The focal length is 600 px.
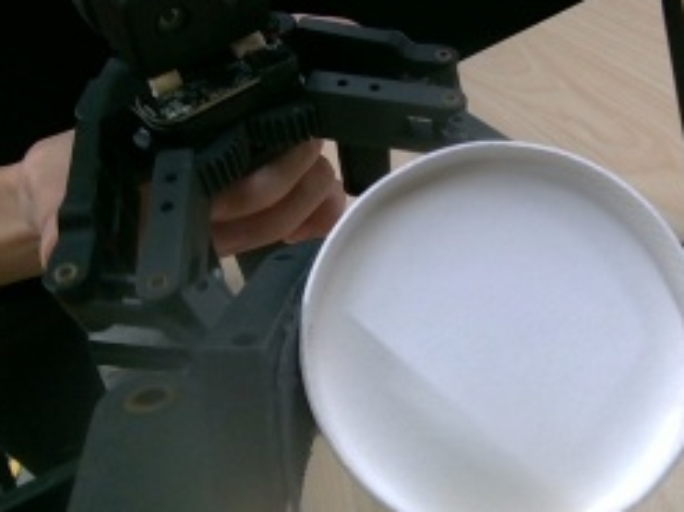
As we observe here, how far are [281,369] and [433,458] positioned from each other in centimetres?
2.2

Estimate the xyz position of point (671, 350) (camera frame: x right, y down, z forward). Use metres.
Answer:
(0.043, 0.013, 0.074)

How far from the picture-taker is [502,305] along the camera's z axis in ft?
0.258

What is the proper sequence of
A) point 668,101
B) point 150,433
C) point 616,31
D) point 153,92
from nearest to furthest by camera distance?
point 150,433 < point 153,92 < point 668,101 < point 616,31

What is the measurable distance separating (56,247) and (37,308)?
0.244m

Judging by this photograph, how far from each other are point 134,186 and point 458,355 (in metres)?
0.128

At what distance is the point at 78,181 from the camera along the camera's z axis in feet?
0.519

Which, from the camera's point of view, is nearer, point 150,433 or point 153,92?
point 150,433

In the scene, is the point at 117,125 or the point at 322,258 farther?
the point at 117,125

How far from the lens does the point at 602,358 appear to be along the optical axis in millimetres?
75

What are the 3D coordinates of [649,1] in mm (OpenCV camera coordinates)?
(228, -191, 415)

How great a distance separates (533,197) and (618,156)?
259mm

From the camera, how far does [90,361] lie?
0.440 meters

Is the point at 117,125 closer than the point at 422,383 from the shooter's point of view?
No

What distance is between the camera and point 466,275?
3.14 inches

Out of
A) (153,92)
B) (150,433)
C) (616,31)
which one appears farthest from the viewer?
(616,31)

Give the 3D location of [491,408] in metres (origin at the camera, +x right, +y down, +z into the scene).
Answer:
(0.020, 0.020, 0.077)

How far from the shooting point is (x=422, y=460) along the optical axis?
77mm

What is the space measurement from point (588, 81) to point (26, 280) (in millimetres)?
361

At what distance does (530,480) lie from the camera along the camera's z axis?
74mm

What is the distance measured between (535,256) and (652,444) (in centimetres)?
2.8

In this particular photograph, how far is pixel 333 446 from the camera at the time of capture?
3.04 inches

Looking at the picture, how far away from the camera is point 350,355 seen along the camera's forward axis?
0.265 ft
